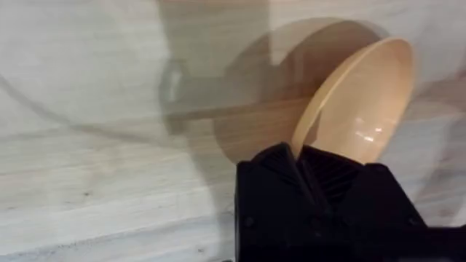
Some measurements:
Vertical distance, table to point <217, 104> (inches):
0
